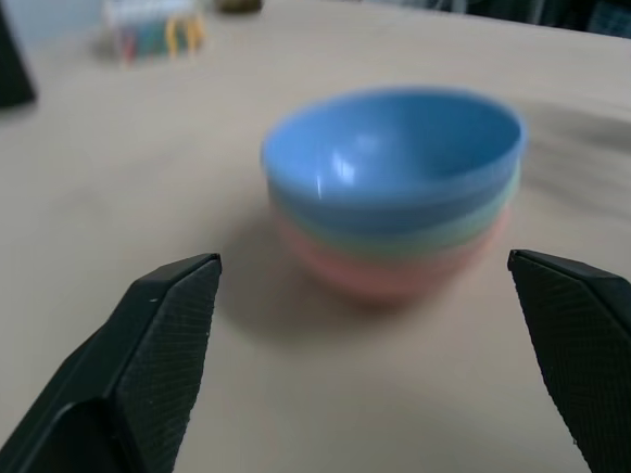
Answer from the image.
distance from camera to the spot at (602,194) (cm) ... 31.3
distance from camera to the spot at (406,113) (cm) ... 27.4
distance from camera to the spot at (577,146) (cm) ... 36.4
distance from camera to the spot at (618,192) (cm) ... 31.4
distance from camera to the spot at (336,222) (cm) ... 18.9
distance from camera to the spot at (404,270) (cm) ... 19.9
